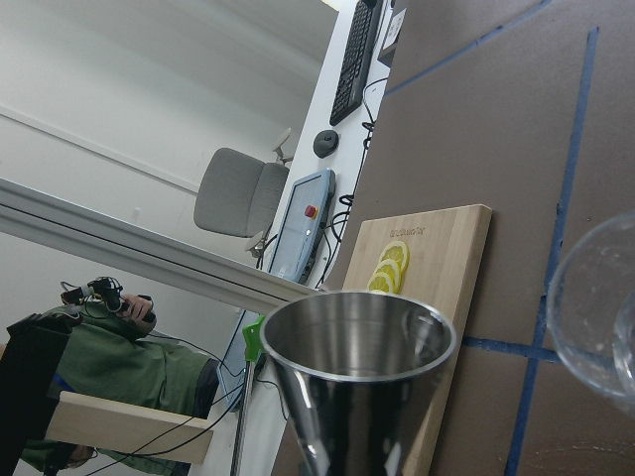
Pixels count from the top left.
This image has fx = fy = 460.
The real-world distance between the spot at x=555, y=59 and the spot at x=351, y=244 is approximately 37.3 cm.
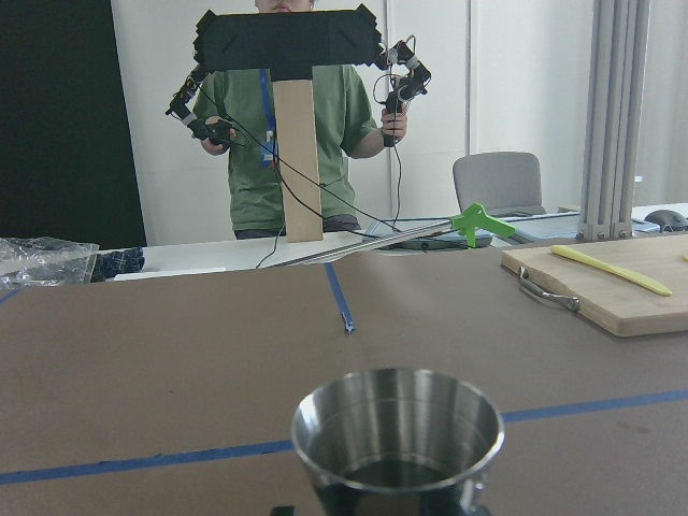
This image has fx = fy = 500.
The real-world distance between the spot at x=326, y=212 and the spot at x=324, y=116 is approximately 32.3 cm.
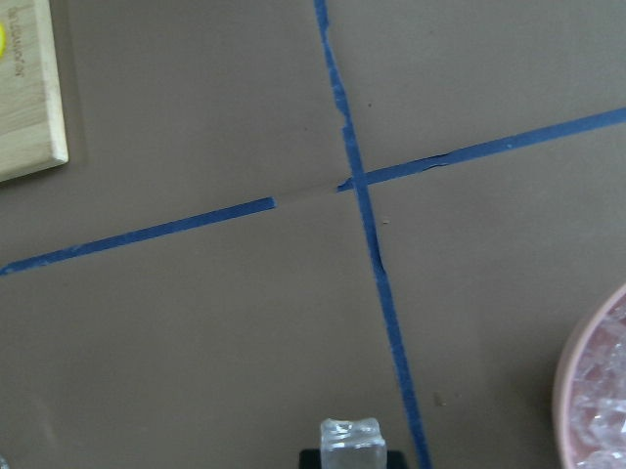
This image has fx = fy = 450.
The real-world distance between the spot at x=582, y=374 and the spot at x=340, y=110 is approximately 25.1 cm.
